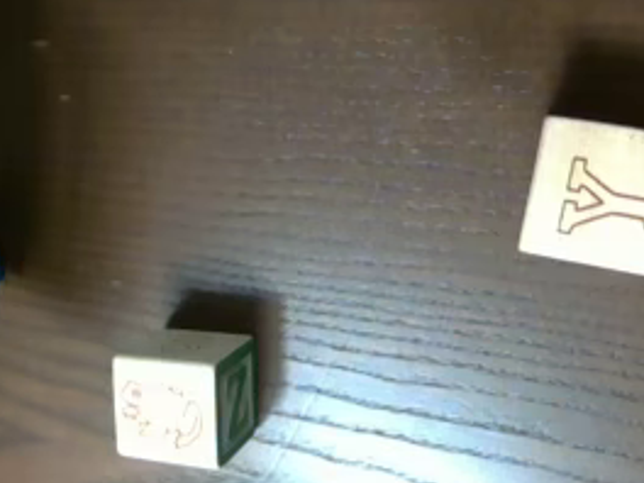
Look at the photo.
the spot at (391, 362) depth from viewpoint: 0.218 m.
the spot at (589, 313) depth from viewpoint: 0.202 m.
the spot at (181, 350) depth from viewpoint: 0.213 m.
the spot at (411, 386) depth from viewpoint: 0.217 m.
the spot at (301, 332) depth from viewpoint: 0.224 m.
